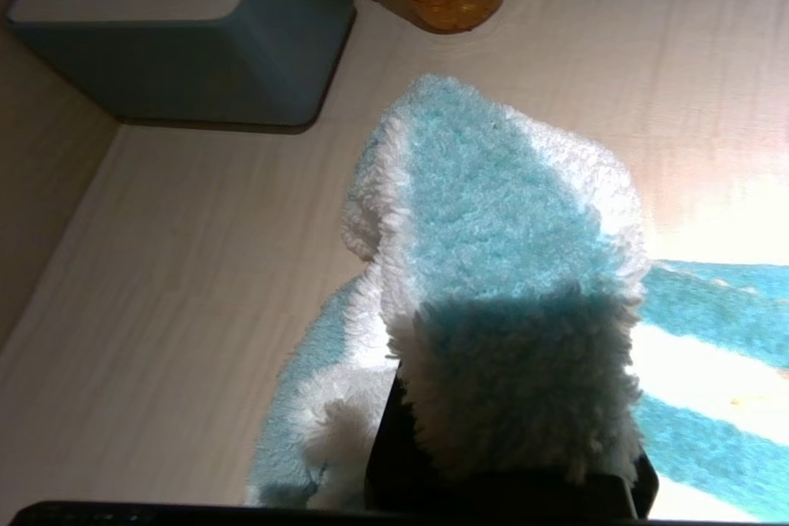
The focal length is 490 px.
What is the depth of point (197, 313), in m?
0.281
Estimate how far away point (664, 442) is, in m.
0.205
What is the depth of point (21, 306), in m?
0.309
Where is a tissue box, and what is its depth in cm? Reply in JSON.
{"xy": [180, 48], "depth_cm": 25.7}
